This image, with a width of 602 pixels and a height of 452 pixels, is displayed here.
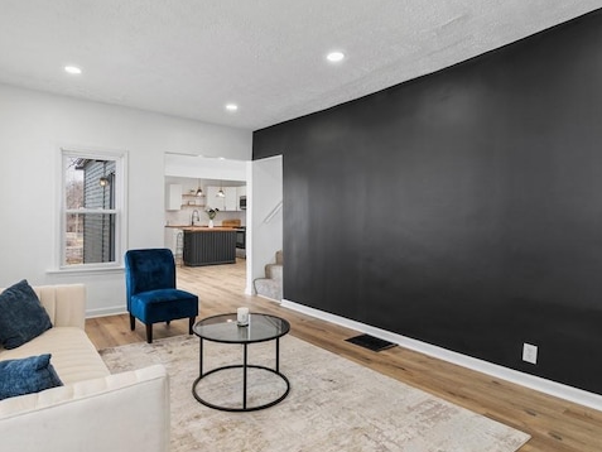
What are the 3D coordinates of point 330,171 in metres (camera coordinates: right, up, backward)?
(0.35, 0.72, -4.81)

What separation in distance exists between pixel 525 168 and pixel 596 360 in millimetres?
1437

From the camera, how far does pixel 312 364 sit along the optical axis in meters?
3.34

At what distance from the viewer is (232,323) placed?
2929 mm

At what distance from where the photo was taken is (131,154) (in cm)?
465

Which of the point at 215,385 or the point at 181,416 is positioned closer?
the point at 181,416

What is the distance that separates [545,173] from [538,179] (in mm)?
66

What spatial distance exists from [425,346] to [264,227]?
11.0ft

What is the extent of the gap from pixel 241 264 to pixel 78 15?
25.3ft

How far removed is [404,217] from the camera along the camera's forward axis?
398cm

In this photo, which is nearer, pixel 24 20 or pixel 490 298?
pixel 24 20

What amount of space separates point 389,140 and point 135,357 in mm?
3389

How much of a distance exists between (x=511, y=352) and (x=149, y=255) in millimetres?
3646

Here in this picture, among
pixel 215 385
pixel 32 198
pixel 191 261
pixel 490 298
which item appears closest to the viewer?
pixel 215 385

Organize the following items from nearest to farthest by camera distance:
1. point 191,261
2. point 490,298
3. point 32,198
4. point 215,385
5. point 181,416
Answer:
1. point 181,416
2. point 215,385
3. point 490,298
4. point 32,198
5. point 191,261

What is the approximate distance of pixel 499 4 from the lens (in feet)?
8.45

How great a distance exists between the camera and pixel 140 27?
2614mm

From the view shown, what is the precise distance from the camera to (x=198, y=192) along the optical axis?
36.9ft

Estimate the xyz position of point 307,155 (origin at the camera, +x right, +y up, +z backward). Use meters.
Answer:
(0.06, 0.98, -5.13)

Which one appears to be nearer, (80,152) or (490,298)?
(490,298)

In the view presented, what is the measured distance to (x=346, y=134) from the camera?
4.60m

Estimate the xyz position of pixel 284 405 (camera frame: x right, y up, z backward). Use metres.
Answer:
(-0.13, -1.24, -2.59)

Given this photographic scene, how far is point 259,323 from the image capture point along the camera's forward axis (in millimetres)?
2947
